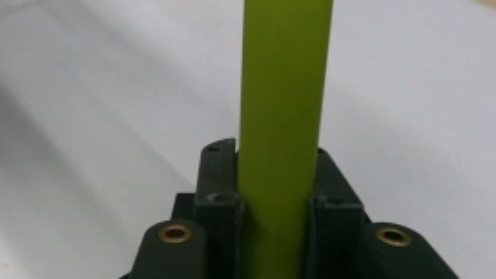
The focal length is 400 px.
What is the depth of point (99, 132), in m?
0.20
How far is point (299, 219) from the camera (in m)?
0.08
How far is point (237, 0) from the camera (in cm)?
28.4
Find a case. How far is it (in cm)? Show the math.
Pixel: (287, 61)
Edges: (239, 140), (316, 143)
Size in the image = sqrt((316 - 239)^2 + (143 - 140)^2) = 77 px
Actual size: about 1.4 cm
Distance = focal length * actual size / size in the image = 400 * 1.4 / 77 = 7.3 cm
